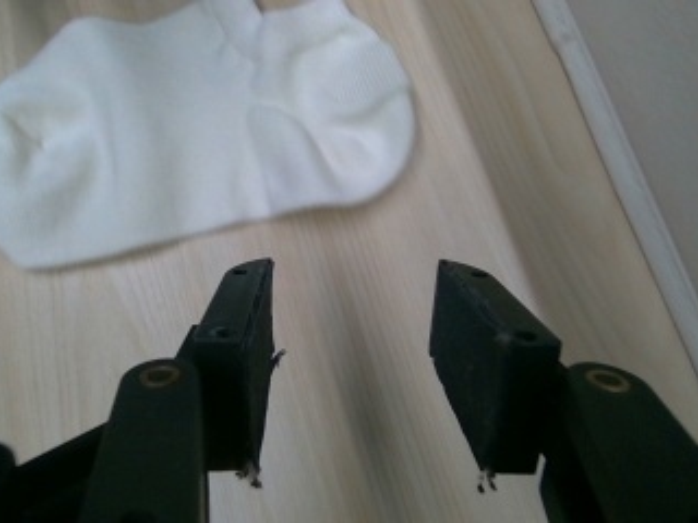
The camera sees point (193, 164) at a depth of 15.9 cm.
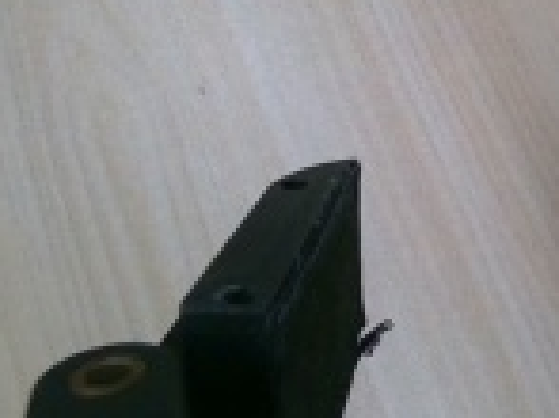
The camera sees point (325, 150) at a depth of 18.2 cm.
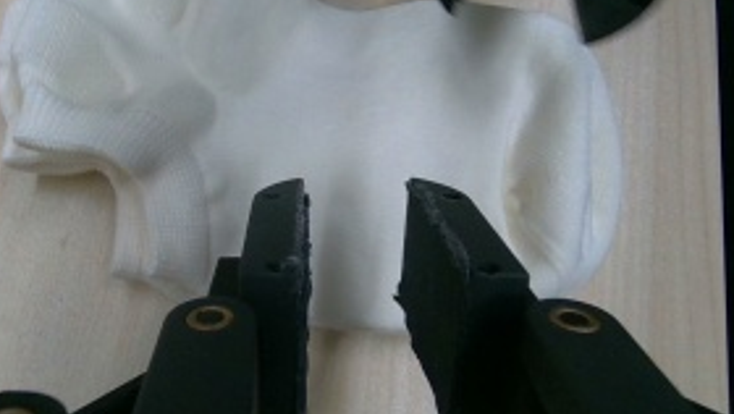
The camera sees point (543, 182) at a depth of 15.2 cm.
